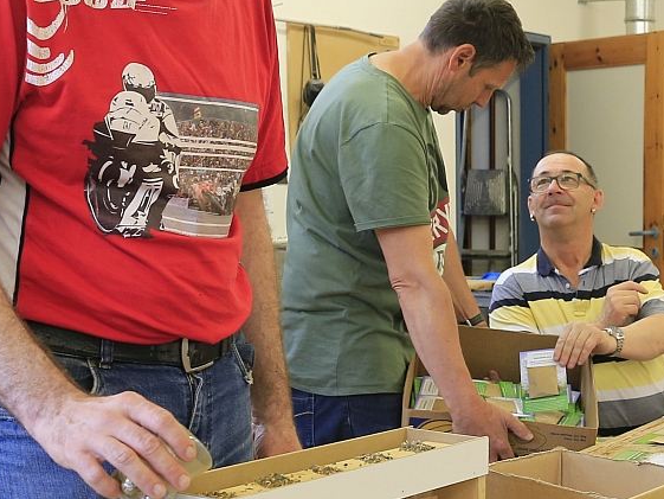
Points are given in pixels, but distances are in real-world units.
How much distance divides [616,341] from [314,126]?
96 centimetres

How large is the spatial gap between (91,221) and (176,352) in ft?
0.66

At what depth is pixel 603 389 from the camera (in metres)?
3.03

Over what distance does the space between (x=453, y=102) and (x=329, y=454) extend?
1.26 metres

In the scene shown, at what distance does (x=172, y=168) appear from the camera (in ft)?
4.94

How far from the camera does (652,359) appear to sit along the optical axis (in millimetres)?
3100

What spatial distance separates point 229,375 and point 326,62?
400 centimetres

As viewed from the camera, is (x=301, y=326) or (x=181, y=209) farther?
(x=301, y=326)

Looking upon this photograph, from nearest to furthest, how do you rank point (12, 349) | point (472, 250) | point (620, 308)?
point (12, 349) < point (620, 308) < point (472, 250)

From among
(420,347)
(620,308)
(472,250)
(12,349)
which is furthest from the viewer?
(472,250)

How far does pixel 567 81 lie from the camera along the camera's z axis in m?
7.33

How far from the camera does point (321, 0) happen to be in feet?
18.2

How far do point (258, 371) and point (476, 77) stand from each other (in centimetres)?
97

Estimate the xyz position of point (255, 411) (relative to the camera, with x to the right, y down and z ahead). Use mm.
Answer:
(-104, 234, 1813)

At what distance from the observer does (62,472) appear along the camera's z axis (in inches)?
56.9

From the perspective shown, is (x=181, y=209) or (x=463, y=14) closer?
(x=181, y=209)

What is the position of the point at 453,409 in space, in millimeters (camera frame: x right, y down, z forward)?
(234, 302, 2298)

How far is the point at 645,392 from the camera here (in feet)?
10.0

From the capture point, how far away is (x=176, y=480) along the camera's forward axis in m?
1.21

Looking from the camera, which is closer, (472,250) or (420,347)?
(420,347)

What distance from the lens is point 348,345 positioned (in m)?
2.53

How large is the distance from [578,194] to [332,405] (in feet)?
3.18

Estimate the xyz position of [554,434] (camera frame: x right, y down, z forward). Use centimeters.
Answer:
(44, 36, 236)
